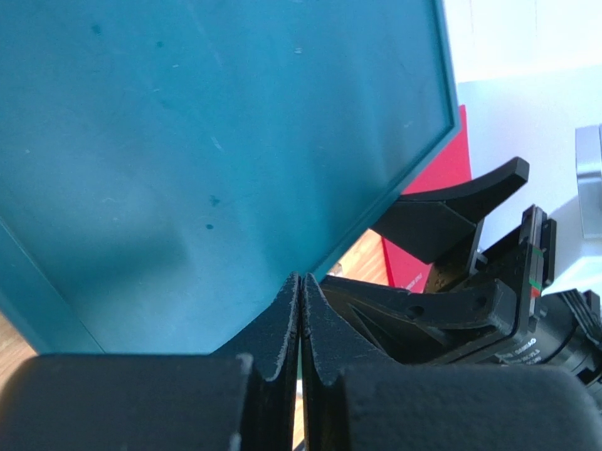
Q1. Between the point at (x=408, y=284) and the point at (x=564, y=56), which is nearer the lens?
A1. the point at (x=564, y=56)

Q2. Which one's nearer, the point at (x=258, y=213) or the point at (x=347, y=47)?
A2. the point at (x=258, y=213)

Q3. If I'm looking through this camera, how far away is the point at (x=123, y=302) in centimetres?
A3. 15.3 centimeters

Q4. In this picture, how far from the camera is the point at (x=549, y=329) in centimetres?
A4. 21.3 centimeters

Q5. Where along the depth axis is the point at (x=39, y=121), counting from the camera in centimetres?
A5. 12.7 centimeters

Q6. how far between the point at (x=123, y=302) and the point at (x=347, y=47)
Give it in centimetres.
A6. 18.3 centimeters

